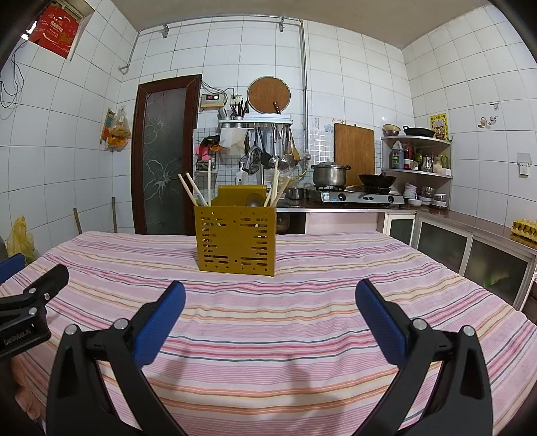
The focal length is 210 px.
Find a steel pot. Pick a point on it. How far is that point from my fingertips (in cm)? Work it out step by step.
Where the fingertips would meet: pixel (271, 276), depth ≈ 12.9 cm
Steel pot: pixel (329, 174), depth ≈ 134.7 cm
Ahead = object depth - fingertip depth = 134.7 - 12.9 = 121.8 cm
Right of the fingertips ≈ 40.8 cm
Down from the fingertips ≈ -34.3 cm
Straight-line distance = sqrt(ahead^2 + right^2 + down^2) = sqrt(121.8^2 + 40.8^2 + (-34.3)^2) = 133.0 cm
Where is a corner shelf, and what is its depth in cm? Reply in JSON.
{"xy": [416, 172], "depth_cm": 146.1}
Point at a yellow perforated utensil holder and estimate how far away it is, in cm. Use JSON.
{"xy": [236, 240], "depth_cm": 37.7}
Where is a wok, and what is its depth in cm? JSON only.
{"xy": [378, 181], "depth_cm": 139.5}
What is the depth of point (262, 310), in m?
0.271
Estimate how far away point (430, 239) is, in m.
1.159
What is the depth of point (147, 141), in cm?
154.9
